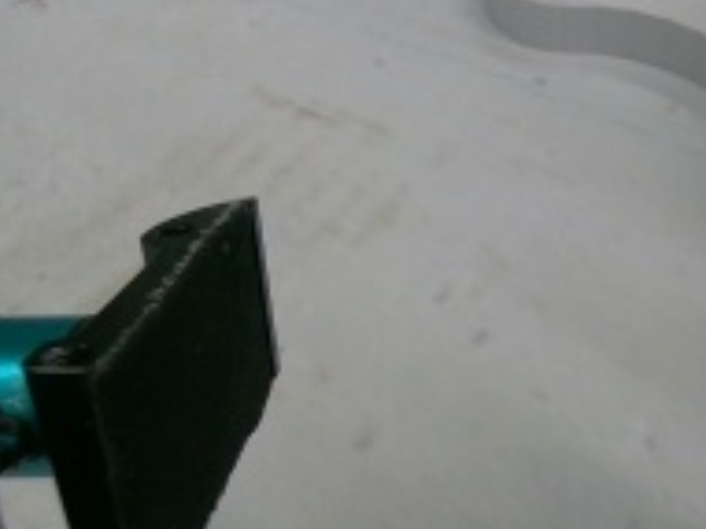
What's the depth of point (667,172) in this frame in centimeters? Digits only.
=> 18.9
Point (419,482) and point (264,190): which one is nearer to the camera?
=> point (419,482)
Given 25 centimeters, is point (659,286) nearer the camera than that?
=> Yes
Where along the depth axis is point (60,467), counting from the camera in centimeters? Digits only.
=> 7.7
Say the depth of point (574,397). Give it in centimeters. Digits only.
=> 15.6
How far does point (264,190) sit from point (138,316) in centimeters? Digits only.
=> 13.5
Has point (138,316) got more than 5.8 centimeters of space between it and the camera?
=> Yes
